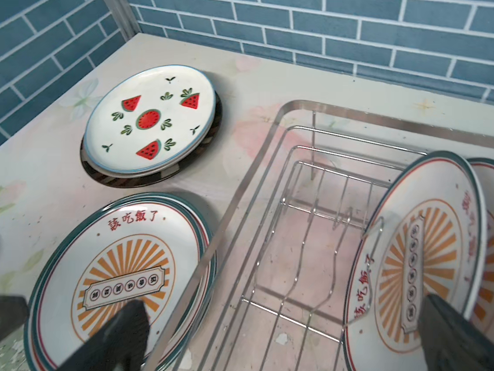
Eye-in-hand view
Is it false that the dish rack at [329, 162] sits right of the photo's centre? no
Say the dish rack at [329, 162] is blown leftward. Does it drift toward the edge or the middle of the image? the middle
